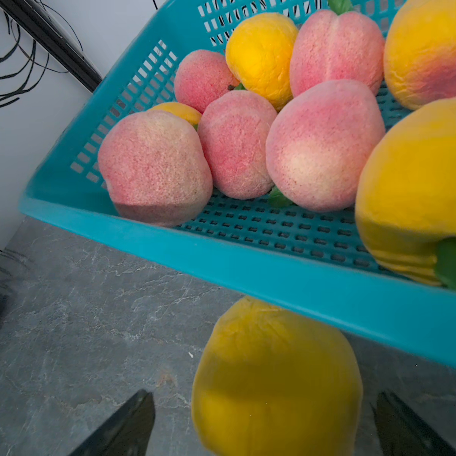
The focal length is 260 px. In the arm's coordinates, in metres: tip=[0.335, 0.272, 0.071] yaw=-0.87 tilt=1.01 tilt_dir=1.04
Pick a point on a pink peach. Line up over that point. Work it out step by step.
Pink peach: pixel (238, 117)
Where the gripper would land: (278, 374)
Gap right in the image ~ -0.033 m
Gap up in the image ~ 0.151 m
Image right, in the arm's axes = (cos(yaw), sin(yaw)) = (cos(-0.87), sin(-0.87)) = (0.645, -0.764)
Image up, in the arm's axes = (-sin(yaw), cos(yaw)) = (0.764, 0.645)
Move = gap right * image right + gap up * image up = -0.033 * (0.645, -0.764) + 0.151 * (0.764, 0.645) = (0.094, 0.123) m
Target = tip + move = (0.335, 0.272) + (0.094, 0.123) = (0.429, 0.395) m
Distance to move = sqrt(0.094**2 + 0.123**2) = 0.155 m
Already lined up (within 0.02 m)? 0.155 >= 0.02, so no
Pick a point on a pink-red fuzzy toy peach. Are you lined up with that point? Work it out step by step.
Pink-red fuzzy toy peach: pixel (327, 130)
Where the gripper would land: (278, 374)
Gap right in the image ~ 0.028 m
Gap up in the image ~ 0.106 m
Image right, in the arm's axes = (cos(yaw), sin(yaw)) = (cos(-0.87), sin(-0.87)) = (0.645, -0.764)
Image up, in the arm's axes = (-sin(yaw), cos(yaw)) = (0.764, 0.645)
Move = gap right * image right + gap up * image up = 0.028 * (0.645, -0.764) + 0.106 * (0.764, 0.645) = (0.099, 0.047) m
Target = tip + move = (0.335, 0.272) + (0.099, 0.047) = (0.434, 0.319) m
Distance to move = sqrt(0.099**2 + 0.047**2) = 0.110 m
Lined up (within 0.02 m)? 0.110 >= 0.02, so no
